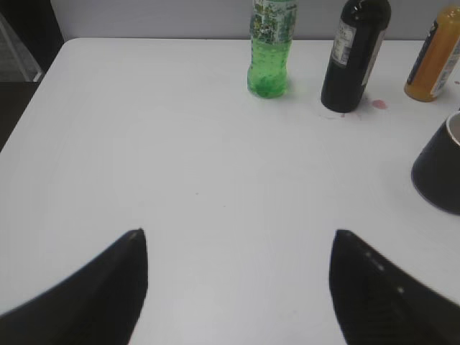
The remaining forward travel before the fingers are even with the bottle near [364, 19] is 370mm.
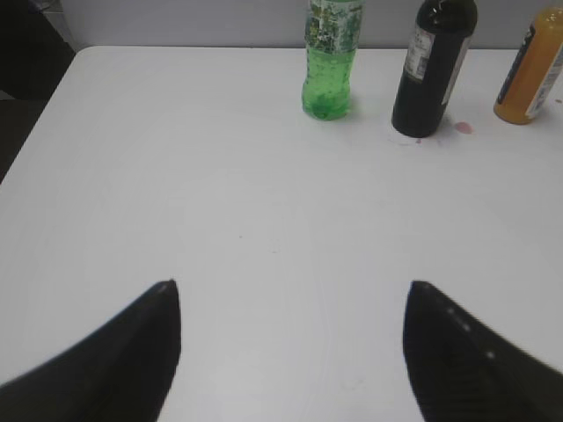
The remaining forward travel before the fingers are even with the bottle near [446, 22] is 370mm.
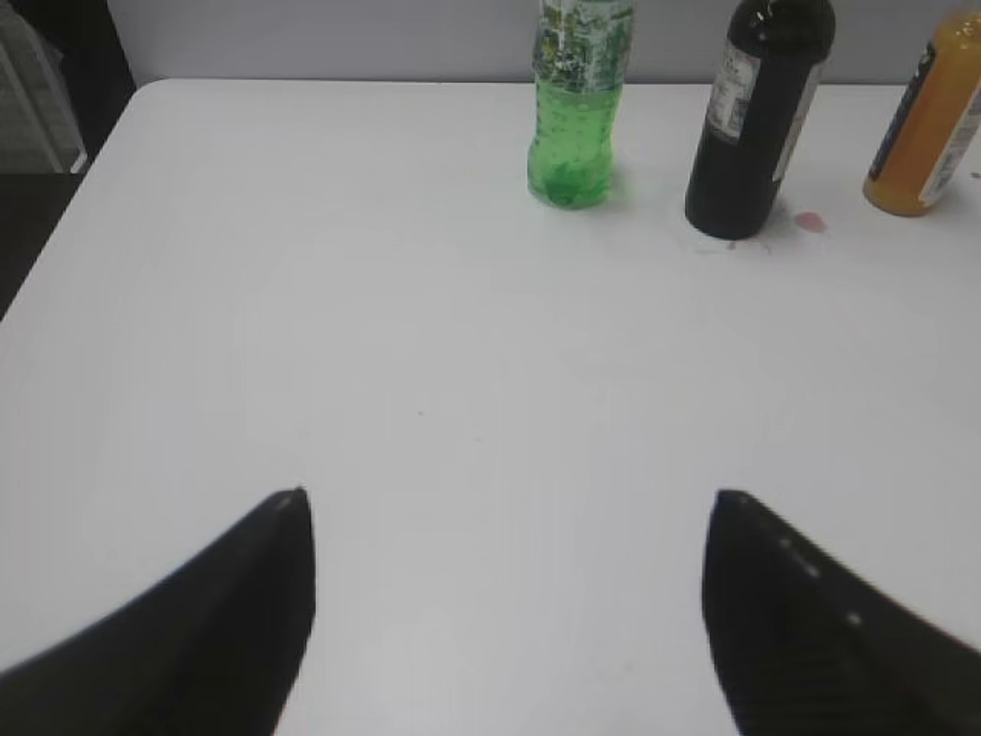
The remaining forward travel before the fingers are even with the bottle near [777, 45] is 369mm.
